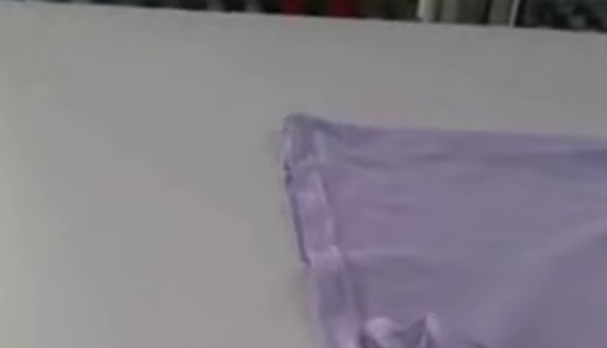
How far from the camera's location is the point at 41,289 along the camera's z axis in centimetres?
34.0

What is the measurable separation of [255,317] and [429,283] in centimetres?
9.0

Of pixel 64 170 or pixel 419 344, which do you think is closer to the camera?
pixel 419 344

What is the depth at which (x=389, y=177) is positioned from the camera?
0.439 meters

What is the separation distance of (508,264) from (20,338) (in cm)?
24.2

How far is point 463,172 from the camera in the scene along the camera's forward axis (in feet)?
1.476

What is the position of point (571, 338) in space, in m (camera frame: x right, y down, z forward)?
(0.130, 0.079, 0.322)

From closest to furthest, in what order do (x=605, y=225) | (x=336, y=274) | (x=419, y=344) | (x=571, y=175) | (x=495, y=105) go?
(x=419, y=344) → (x=336, y=274) → (x=605, y=225) → (x=571, y=175) → (x=495, y=105)

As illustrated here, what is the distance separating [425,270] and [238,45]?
311 mm

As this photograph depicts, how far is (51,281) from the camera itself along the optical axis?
1.131 feet

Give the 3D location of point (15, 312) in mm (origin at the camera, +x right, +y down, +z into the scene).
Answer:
(-130, 64, 325)

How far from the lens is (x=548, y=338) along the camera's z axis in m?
0.321

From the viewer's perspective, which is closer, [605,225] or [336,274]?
[336,274]

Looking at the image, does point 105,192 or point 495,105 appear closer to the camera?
point 105,192

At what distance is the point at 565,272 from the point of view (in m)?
0.363

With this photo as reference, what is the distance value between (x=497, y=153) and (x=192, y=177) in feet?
0.667

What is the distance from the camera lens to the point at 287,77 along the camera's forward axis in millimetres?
558

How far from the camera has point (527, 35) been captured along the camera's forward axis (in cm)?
68.5

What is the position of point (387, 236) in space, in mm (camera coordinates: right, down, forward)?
(47, 35, 385)

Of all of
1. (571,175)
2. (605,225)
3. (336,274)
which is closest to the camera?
(336,274)

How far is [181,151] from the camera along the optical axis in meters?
0.455

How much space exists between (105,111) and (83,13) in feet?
0.587

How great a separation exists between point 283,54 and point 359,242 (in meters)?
0.260
